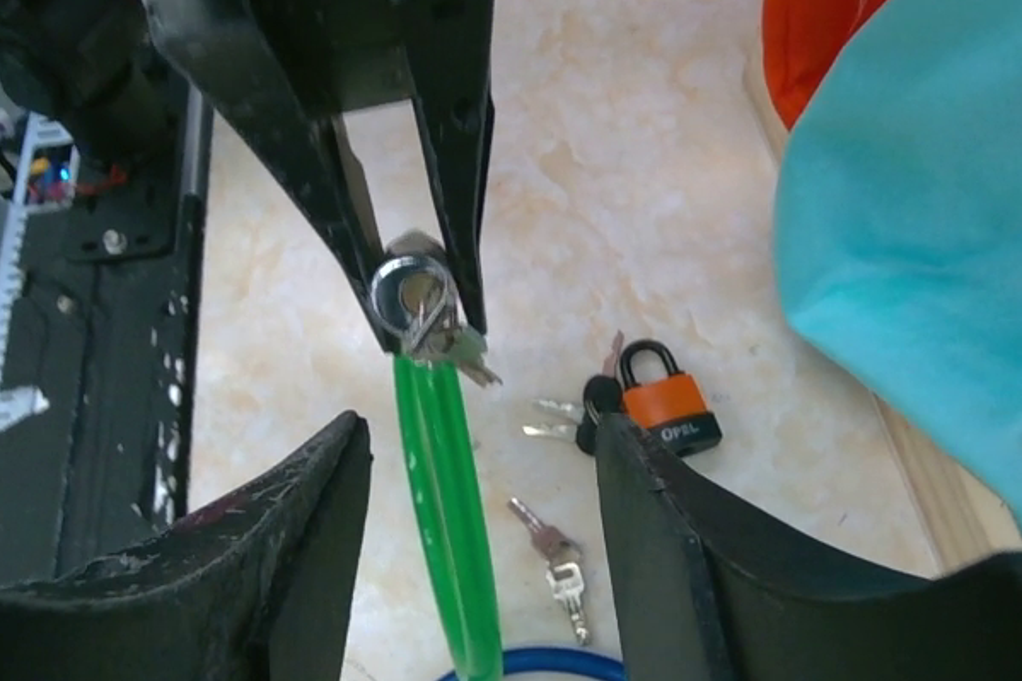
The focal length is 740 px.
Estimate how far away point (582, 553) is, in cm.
39.8
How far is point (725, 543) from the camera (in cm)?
8.1
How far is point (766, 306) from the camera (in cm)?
45.1
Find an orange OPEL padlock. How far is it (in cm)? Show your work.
Location: (666, 405)
Edge pixels: (623, 353), (705, 449)
Apparent span = √((705 - 623)² + (449 - 353)²) = 126 px
Real span ≈ 7.3 cm
Depth = focal length × real span / apparent span = 740 × 7.3 / 126 = 42.9 cm
